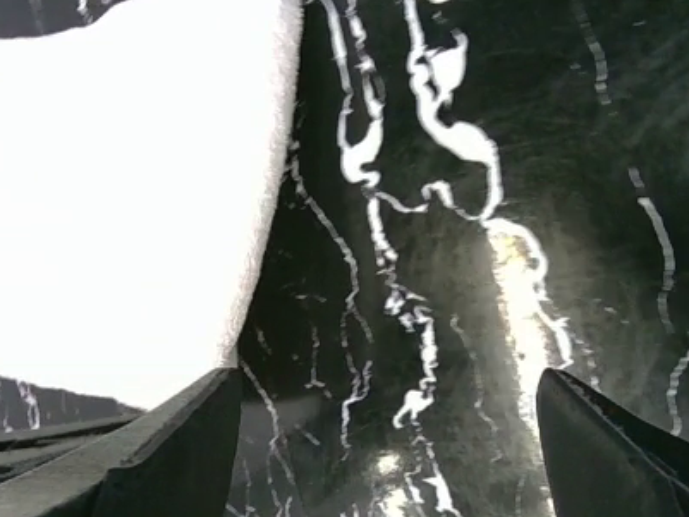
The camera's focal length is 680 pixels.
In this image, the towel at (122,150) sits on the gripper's left.
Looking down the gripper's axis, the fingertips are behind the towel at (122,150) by 17.2 centimeters.
